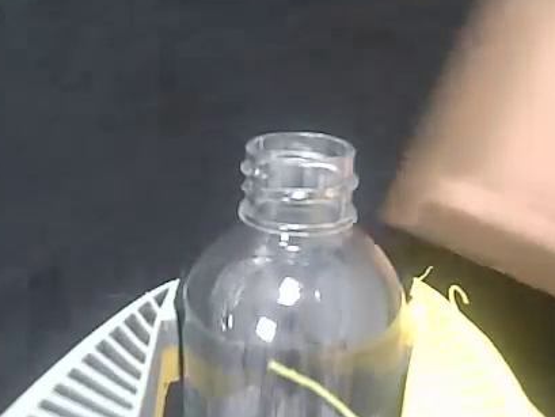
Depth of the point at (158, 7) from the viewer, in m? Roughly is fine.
It's about 0.22 m away.
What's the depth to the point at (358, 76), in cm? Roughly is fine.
Looks like 22 cm.
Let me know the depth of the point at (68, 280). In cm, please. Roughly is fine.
The depth is 20 cm.
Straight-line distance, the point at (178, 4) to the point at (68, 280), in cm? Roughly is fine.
I'd say 10 cm.
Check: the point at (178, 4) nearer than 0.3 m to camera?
Yep.
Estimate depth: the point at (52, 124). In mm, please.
Depth: 214 mm.
